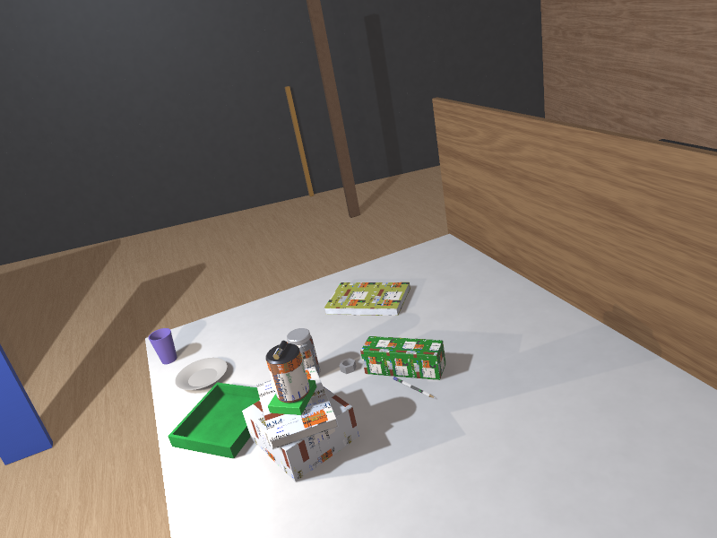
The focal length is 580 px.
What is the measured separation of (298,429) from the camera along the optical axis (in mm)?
1201

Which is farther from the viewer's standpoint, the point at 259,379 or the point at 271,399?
the point at 259,379

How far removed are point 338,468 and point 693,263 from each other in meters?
0.85

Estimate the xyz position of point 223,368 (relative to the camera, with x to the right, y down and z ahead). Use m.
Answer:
(-0.378, 0.280, 1.629)

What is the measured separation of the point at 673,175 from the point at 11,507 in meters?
2.50

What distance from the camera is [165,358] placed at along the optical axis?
5.642 ft

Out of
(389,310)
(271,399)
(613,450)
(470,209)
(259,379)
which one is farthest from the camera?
(470,209)

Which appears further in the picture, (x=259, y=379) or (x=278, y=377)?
(x=259, y=379)

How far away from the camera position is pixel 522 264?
5.921 feet

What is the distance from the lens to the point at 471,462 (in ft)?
3.89

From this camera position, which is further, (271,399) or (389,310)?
(389,310)

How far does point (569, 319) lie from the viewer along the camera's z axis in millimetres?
1570

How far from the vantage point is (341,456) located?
1.26 meters

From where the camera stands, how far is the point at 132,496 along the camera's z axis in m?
2.18

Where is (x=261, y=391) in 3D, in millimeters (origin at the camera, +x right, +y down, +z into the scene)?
(-225, 283, 1342)

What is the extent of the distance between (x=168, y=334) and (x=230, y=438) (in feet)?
1.52

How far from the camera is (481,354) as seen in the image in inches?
59.11

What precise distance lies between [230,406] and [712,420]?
1.09 meters

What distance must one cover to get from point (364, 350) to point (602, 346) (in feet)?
1.95

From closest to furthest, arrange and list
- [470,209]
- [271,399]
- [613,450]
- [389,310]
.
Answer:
[613,450], [271,399], [389,310], [470,209]

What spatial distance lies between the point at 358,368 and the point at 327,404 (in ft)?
0.96

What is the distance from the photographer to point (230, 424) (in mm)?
1425

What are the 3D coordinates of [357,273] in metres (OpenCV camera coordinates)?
(-0.005, 0.017, 2.044)
